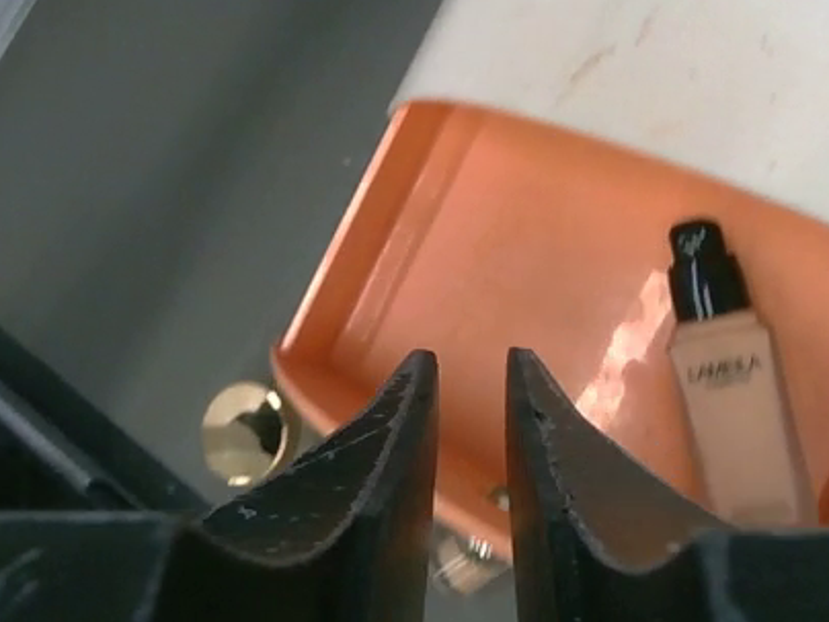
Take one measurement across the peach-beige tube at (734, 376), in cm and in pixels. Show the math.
True size ≈ 2.8 cm
Opposite edges: (682, 390), (777, 365)
Size in pixels = √((777 − 682)² + (390 − 365)²) = 98 px
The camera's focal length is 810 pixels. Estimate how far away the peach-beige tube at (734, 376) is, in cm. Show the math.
Depth = focal length × true size ÷ size in pixels = 810 × 2.8 ÷ 98 = 23.1 cm
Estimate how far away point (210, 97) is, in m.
0.557
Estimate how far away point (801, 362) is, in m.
0.252
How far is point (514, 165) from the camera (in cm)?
28.9
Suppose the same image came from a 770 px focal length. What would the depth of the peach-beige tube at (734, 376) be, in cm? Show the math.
Depth = focal length × true size ÷ size in pixels = 770 × 2.8 ÷ 98 = 22.0 cm
